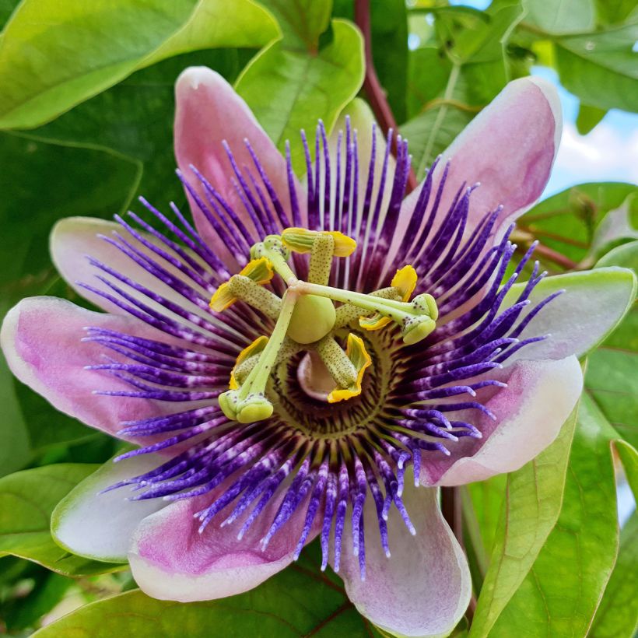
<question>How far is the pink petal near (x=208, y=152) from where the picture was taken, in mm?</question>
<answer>166 millimeters.</answer>
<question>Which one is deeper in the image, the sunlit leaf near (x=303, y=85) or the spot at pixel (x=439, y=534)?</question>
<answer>The sunlit leaf near (x=303, y=85).</answer>
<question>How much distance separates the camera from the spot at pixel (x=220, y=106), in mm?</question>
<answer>163 millimeters.</answer>
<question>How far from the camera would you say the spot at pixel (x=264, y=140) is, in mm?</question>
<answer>165 millimeters.</answer>
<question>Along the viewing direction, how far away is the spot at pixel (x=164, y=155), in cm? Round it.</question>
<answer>18 centimeters.</answer>
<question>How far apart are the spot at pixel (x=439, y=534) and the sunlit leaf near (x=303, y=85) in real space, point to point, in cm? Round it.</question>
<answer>7 centimeters.</answer>
